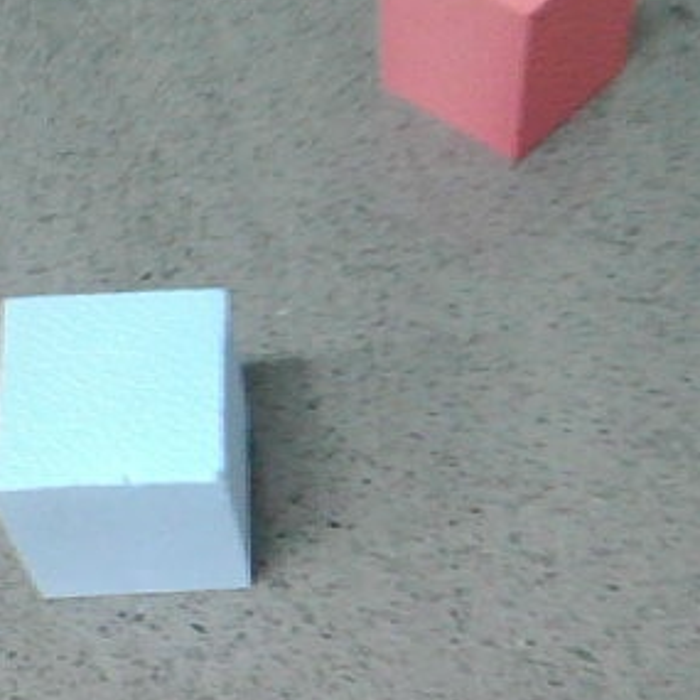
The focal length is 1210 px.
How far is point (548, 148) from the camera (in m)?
0.414
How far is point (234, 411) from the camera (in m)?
0.330
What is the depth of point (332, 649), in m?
0.331
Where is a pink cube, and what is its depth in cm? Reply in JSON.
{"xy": [499, 47], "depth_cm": 37.7}
